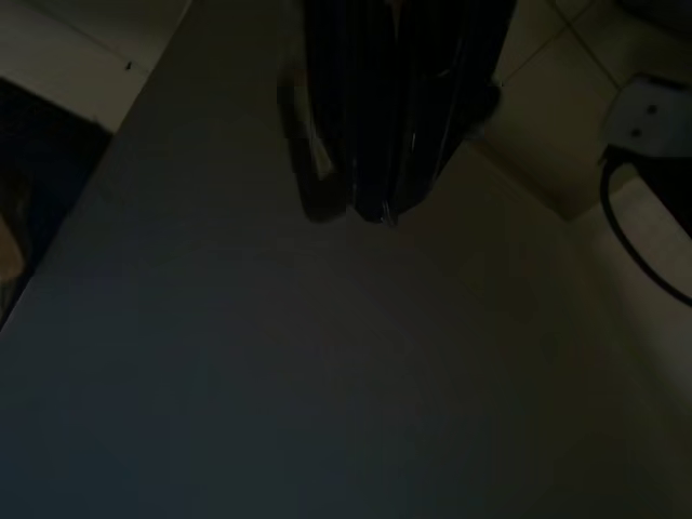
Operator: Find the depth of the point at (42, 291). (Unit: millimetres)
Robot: Its depth is about 216 mm.
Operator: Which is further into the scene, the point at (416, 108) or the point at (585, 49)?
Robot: The farther one is the point at (585, 49).
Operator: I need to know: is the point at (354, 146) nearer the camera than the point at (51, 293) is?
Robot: yes
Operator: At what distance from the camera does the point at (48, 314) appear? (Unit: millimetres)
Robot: I'd estimate 213 mm.
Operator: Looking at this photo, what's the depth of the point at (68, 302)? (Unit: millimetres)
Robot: It's 222 mm away.
